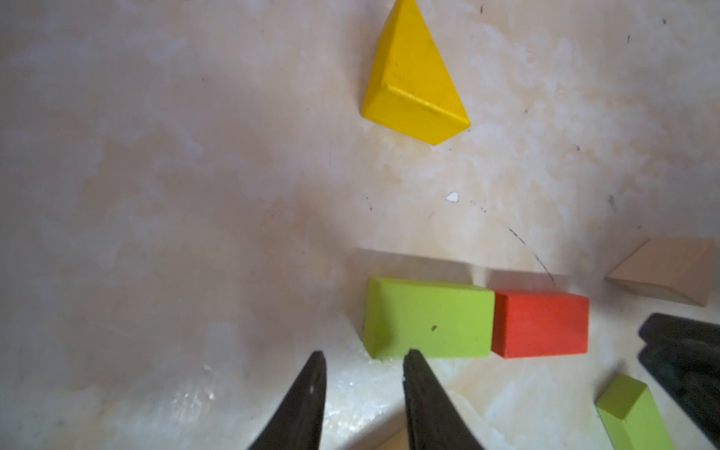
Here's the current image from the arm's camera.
(1) Give me the depth of the red block @ column 542, row 323. [cm] Return JSON.
Solution: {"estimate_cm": 13.0}
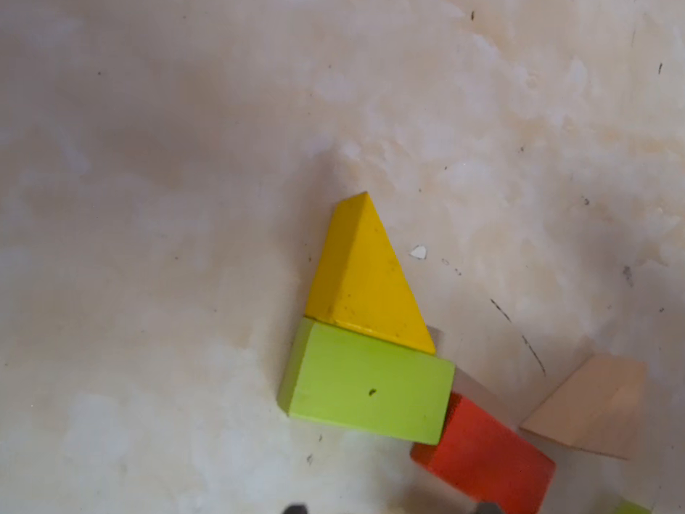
(2) Give me the depth of the lime green block @ column 365, row 383. [cm] Return JSON.
Solution: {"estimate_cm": 16.9}
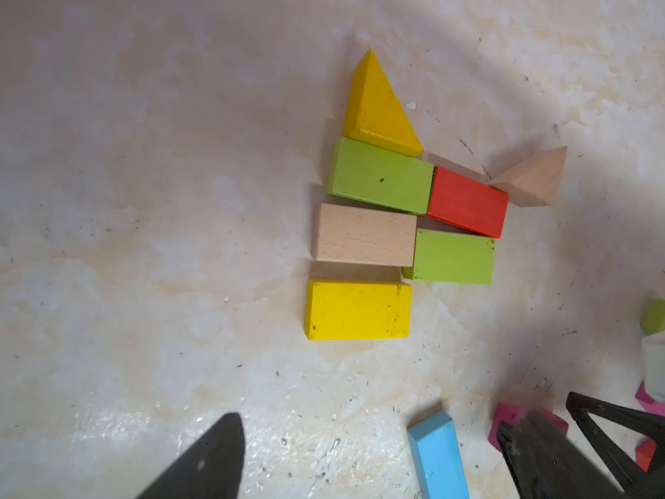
(3) Give me the depth of the surface at column 492, row 427. [cm] Return JSON.
Solution: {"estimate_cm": 24.1}
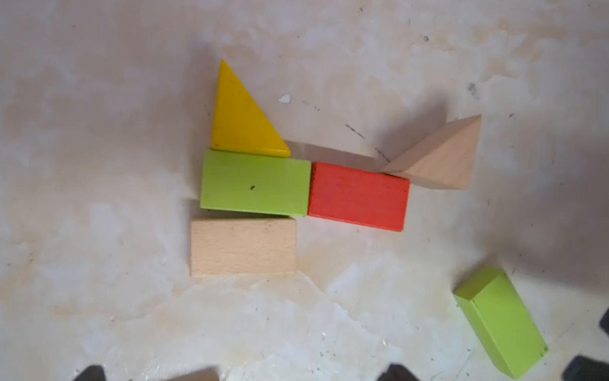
(4) Give me the depth of the red block @ column 358, row 195. [cm] Return JSON.
Solution: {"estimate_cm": 20.3}
